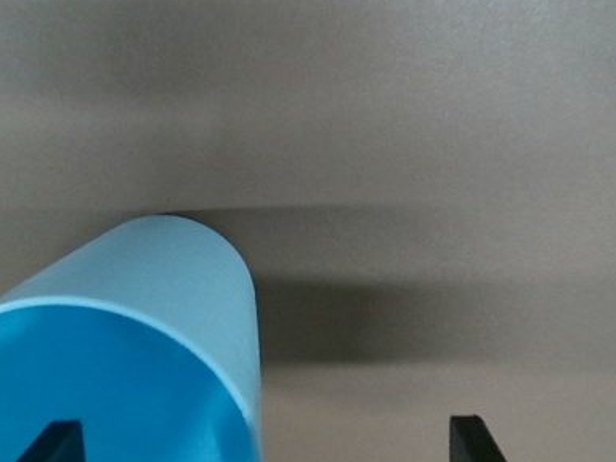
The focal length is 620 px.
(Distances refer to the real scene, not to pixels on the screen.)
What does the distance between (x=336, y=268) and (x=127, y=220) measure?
0.233 feet

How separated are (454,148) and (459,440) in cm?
9.2

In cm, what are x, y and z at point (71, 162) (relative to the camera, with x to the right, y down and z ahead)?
(-7.6, -2.2, 20.0)

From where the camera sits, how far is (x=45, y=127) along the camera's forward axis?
196 millimetres

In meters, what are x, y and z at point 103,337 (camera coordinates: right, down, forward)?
(-0.069, 0.036, 0.210)

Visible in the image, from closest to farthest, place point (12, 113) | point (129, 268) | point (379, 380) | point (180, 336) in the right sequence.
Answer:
point (180, 336)
point (129, 268)
point (12, 113)
point (379, 380)

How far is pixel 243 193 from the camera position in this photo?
201 millimetres

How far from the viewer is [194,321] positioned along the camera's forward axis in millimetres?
133

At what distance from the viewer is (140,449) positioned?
181 millimetres

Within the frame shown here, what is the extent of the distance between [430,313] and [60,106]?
139 mm

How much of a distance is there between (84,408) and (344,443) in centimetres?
9.6

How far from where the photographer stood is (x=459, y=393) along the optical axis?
22.4cm

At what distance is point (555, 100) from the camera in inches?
7.42

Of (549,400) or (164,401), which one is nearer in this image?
(164,401)

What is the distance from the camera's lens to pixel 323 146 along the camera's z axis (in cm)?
19.5

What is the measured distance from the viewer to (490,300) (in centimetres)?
21.2

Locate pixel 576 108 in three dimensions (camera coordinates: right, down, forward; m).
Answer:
(0.083, -0.038, 0.189)

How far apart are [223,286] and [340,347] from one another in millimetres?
68

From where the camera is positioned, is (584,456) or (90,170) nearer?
(90,170)

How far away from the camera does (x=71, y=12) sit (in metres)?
0.18

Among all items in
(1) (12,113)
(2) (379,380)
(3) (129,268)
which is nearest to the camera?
(3) (129,268)

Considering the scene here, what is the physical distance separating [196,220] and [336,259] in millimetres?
48

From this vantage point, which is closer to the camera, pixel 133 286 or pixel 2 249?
pixel 133 286
